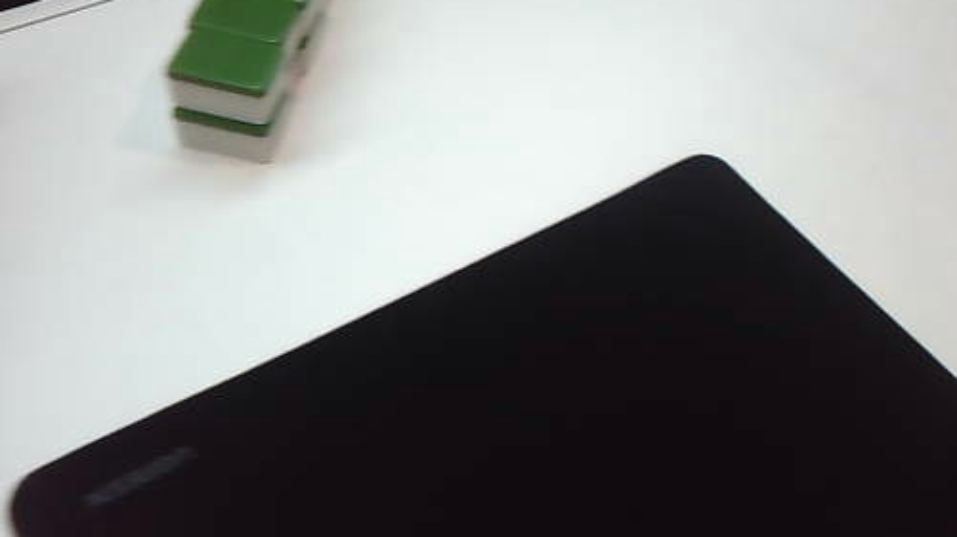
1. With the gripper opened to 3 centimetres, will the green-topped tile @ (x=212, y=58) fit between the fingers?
no
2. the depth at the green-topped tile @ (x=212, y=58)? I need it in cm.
39.4 centimetres
